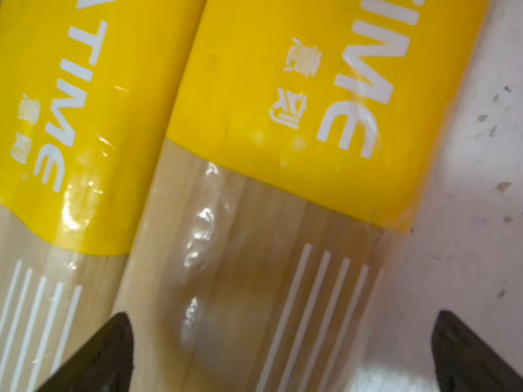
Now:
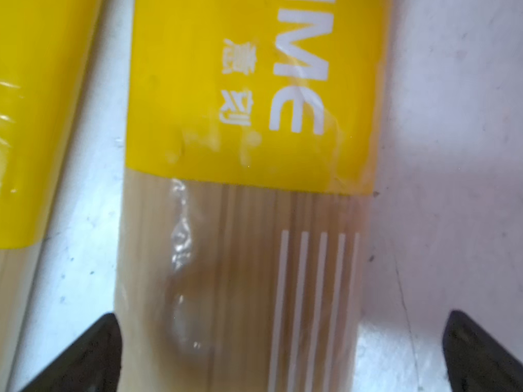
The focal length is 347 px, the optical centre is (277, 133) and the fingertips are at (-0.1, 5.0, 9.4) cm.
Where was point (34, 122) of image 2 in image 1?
[141, 128]
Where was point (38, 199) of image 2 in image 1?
[139, 205]
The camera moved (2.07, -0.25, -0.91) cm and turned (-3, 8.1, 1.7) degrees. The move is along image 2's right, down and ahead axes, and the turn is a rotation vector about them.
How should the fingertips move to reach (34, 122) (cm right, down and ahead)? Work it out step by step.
Match in image 1: (141, 128)
Lens distortion: small
Without the rotation = (141, 128) rotated by (3, -8.1, -1.7) degrees = (80, 114)
Disparity in x = 80 − 34 = 46 px
Pixels from centre = 80 − 277 = -197 px
Depth = (focal length × move right − pixels from centre × move ahead) / disparity = (347 × 2.07 − (-197) × (-0.91)) / 46 = (718.29 − 179.27) / 46 = 539.02 / 46 = 11.7 cm
Right of the camera = (x − centre x) × depth / focal length = (34 − 277) × 11.7 / 347 = -8.2 cm
Down from the camera = (y − centre y) × depth / focal length = (122 − 133) × 11.7 / 347 = -0.4 cm
Offset = (right, down, depth) − fingertips = (-8.2, -0.4, 11.7) − (-0.1, 5.0, 9.4) = (-8.1, -5.4, 2.3) cm
Between the fingers? no
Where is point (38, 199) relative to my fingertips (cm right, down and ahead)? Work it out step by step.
Match in image 1: (139, 205)
Lens distortion: small
Without the rotation = (139, 205) rotated by (3, -8.1, -1.7) degrees = (82, 196)
Disparity in x = 82 − 38 = 44 px
Pixels from centre = 82 − 277 = -195 px
Depth = (focal length × move right − pixels from centre × move ahead) / disparity = (347 × 2.07 − (-195) × (-0.91)) / 44 = (718.29 − 177.45) / 44 = 540.84 / 44 = 12.3 cm
Right of the camera = (x − centre x) × depth / focal length = (38 − 277) × 12.3 / 347 = -8.5 cm
Down from the camera = (y − centre y) × depth / focal length = (199 − 133) × 12.3 / 347 = 2.3 cm
Offset = (right, down, depth) − fingertips = (-8.5, 2.3, 12.3) − (-0.1, 5.0, 9.4) = (-8.4, -2.7, 2.9) cm
Between the fingers? no
